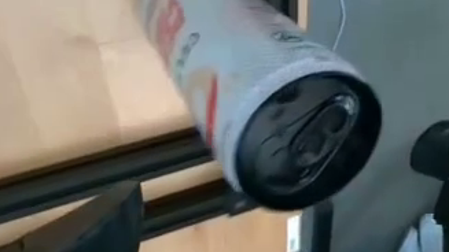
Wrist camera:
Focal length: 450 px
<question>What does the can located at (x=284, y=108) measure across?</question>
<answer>about 5.6 centimeters</answer>
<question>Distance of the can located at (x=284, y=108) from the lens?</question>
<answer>about 14.3 centimeters</answer>
